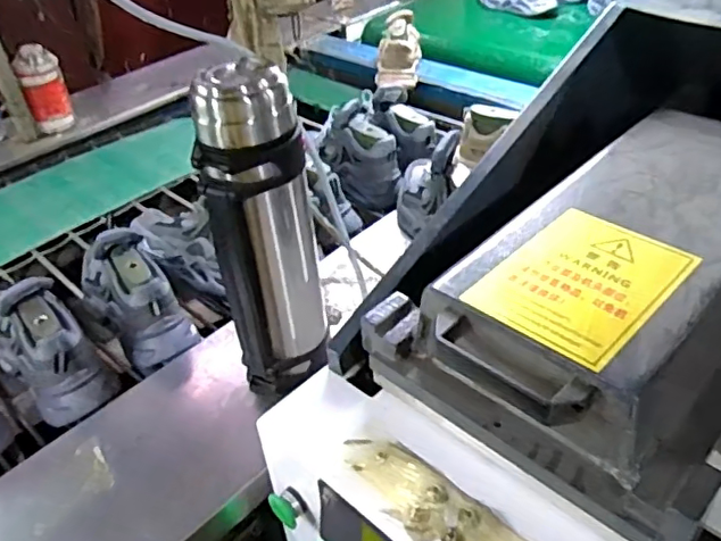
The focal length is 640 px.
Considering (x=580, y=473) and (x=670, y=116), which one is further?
(x=670, y=116)

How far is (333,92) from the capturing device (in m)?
1.614

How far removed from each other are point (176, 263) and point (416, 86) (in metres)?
0.829

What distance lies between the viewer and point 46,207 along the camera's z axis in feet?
4.426

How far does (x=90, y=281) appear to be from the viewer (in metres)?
1.027

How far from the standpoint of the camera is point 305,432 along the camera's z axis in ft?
2.072

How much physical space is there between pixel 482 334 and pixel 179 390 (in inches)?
19.75

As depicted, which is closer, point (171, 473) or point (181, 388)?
point (171, 473)

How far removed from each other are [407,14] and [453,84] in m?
0.204

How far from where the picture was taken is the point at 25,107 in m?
1.467

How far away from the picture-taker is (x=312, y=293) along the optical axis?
2.653ft

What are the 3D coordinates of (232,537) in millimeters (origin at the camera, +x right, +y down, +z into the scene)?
(-211, 439, 1050)

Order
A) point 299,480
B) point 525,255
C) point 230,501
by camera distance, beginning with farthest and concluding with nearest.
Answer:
point 230,501 > point 299,480 > point 525,255

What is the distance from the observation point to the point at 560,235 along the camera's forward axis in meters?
0.590

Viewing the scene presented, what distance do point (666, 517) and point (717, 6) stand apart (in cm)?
64.0

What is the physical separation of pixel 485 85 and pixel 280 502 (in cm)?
128.9

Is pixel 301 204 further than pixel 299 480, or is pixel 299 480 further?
pixel 301 204

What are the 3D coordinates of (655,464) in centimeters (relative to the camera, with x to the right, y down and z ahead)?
(22.4, 14.7, 48.4)

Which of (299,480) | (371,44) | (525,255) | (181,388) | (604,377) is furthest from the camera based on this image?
(371,44)

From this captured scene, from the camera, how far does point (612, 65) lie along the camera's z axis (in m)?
0.897

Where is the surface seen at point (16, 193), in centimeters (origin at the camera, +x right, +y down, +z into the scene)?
(-73.8, -16.5, 136.9)

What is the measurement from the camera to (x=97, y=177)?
1404 millimetres

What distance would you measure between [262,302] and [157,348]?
232mm
